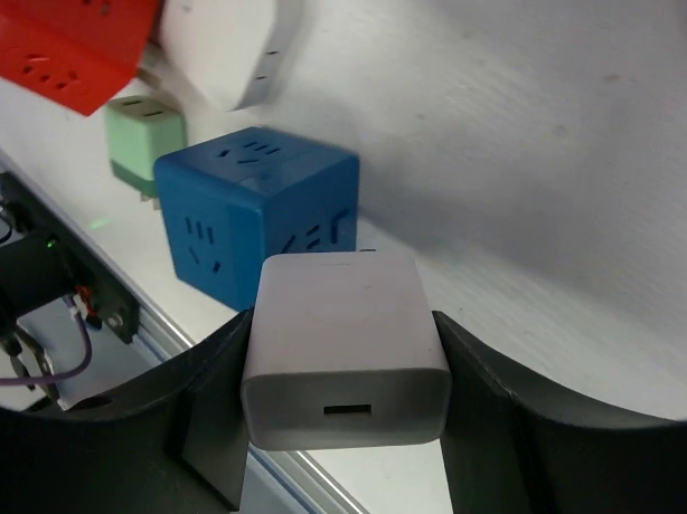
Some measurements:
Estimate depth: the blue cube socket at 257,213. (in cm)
14.6cm
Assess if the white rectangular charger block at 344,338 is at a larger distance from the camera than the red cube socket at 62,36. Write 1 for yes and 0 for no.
0
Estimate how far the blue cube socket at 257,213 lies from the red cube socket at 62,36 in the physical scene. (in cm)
10.8cm
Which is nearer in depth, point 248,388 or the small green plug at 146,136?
Point 248,388
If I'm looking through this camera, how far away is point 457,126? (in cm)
15.4cm
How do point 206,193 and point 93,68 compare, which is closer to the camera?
Point 206,193
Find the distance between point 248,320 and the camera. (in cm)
12.8cm
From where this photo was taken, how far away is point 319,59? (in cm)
17.4cm
